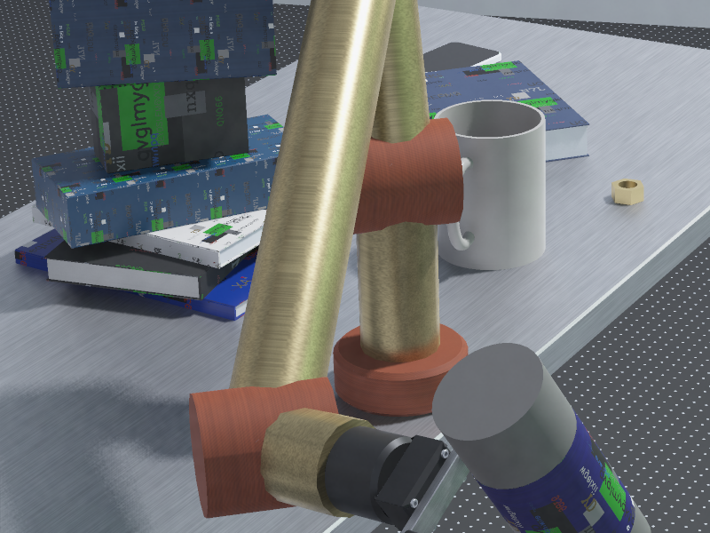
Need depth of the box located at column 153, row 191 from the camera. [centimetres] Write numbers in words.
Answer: one hundred seventy-five centimetres
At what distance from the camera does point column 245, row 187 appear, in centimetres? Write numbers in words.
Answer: one hundred seventy-nine centimetres
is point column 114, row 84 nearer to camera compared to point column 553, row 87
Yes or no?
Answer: yes
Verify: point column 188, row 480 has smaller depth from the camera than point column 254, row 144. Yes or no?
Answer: yes
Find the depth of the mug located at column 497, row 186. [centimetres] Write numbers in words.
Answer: one hundred seventy-six centimetres
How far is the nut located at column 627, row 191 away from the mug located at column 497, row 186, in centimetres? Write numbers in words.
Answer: nineteen centimetres
